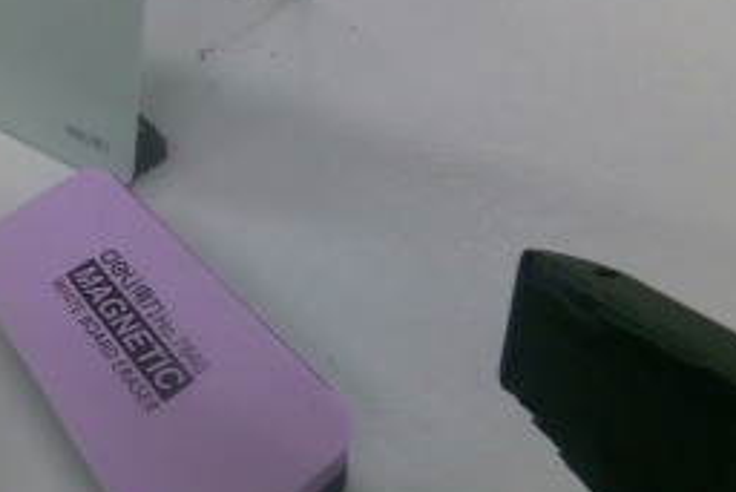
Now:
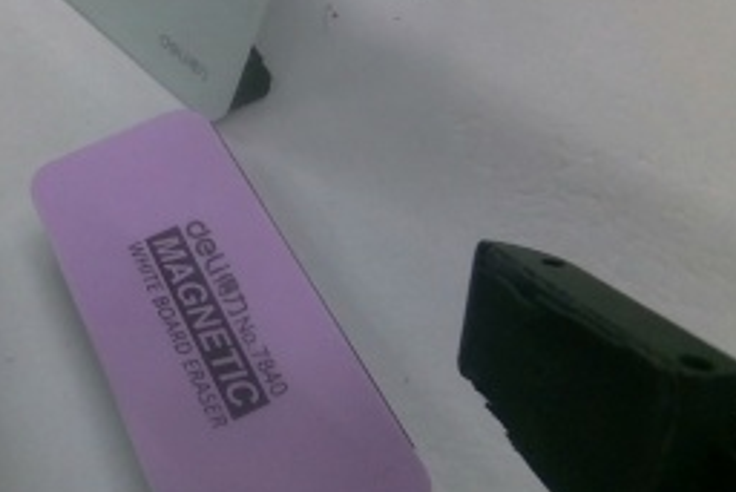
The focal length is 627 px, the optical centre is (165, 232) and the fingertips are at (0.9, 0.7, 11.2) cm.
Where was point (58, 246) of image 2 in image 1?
out of view
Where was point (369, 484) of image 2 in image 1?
[295, 428]
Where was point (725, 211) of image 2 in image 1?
[566, 166]
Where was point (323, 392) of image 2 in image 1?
[241, 361]
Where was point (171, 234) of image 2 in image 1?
[88, 265]
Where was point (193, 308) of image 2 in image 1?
[115, 319]
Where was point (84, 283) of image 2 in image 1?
[16, 321]
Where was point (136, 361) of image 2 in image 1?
[69, 374]
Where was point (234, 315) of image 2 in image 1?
[152, 316]
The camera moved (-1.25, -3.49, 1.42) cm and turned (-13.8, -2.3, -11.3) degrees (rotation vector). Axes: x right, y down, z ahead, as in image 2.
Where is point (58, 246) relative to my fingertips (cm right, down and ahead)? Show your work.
In image 1: out of view, so can't triangulate
Depth ≈ 15.1 cm
Right of the camera = (x - centre x) · depth / focal length = (58 - 165) · 15.1 / 627 = -2.6 cm
Down from the camera = (y - centre y) · depth / focal length = (246 - 232) · 15.1 / 627 = 0.3 cm
From the fingertips = (right, down, depth) - fingertips = (-2.6, 0.3, 15.1) - (0.9, 0.7, 11.2) = (-3.5, -0.4, 3.9) cm
Between the fingers? no
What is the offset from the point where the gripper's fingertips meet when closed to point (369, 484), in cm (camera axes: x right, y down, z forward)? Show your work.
In image 1: (295, 428)
Lens distortion: small
Corrected for the turn = (295, 428) rotated by (13.8, 2.3, 11.3) degrees = (290, 296)
Shift in y = 296 - 484 = -188 px
Pixels from centre = 296 - 232 = 64 px
Depth = (focal length · move down - pixels from centre · move ahead) / shift = (627 · (-3.49) - 64 · 1.42) / (-188) = (-2188.23 - 90.88) / (-188) = -2279.11 / (-188) = 12.1 cm
Right of the camera = (x - centre x) · depth / focal length = (369 - 165) · 12.1 / 627 = 3.9 cm
Down from the camera = (y - centre y) · depth / focal length = (484 - 232) · 12.1 / 627 = 4.9 cm
From the fingertips = (right, down, depth) - fingertips = (3.9, 4.9, 12.1) - (0.9, 0.7, 11.2) = (3.0, 4.2, 0.9) cm
Between the fingers? no
